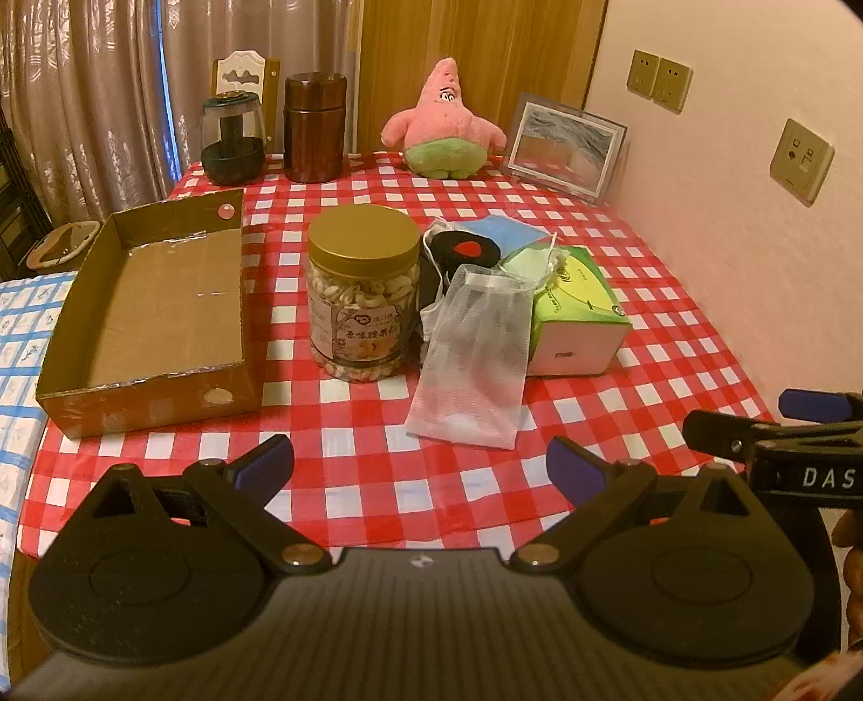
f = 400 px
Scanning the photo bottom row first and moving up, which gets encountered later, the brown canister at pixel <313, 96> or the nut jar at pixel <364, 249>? the brown canister
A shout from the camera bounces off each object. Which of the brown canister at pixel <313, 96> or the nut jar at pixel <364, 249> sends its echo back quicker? the nut jar
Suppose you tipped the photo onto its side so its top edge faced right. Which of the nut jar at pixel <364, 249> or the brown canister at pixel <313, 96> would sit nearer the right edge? the brown canister
